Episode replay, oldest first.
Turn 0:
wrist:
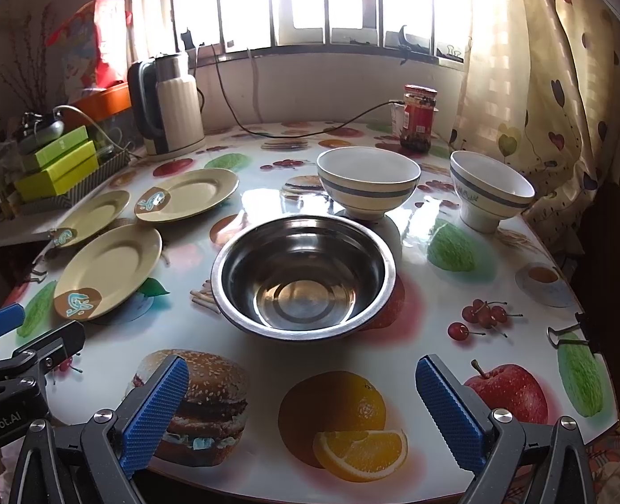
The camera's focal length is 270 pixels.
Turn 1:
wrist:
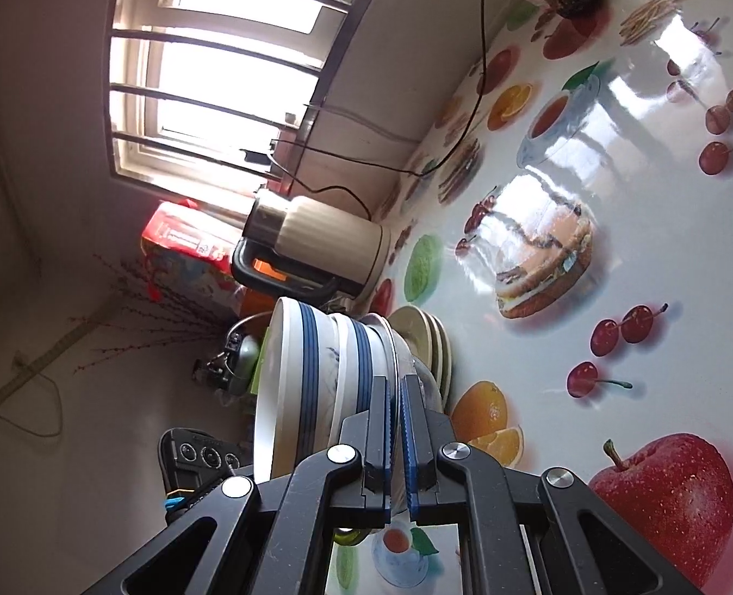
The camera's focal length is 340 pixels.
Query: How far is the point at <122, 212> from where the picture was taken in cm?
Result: about 80.2 cm
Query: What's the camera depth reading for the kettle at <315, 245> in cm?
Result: about 52.4 cm
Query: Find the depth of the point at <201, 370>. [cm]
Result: about 115.9 cm
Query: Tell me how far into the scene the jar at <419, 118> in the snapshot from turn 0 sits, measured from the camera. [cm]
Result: about 45.2 cm
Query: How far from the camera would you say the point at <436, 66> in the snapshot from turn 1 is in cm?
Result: about 45.8 cm
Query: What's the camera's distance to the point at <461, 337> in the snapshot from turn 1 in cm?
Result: about 27.3 cm
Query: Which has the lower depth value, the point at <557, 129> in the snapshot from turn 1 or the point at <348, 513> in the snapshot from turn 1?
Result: the point at <348, 513> in the snapshot from turn 1
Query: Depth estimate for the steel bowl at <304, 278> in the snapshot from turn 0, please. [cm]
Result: about 22.8 cm
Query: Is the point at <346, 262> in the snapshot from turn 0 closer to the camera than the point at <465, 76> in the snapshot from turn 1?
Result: yes
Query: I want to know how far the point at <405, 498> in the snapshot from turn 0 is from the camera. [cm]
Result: about 9.6 cm
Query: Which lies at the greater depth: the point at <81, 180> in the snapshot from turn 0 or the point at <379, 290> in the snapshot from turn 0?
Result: the point at <81, 180> in the snapshot from turn 0
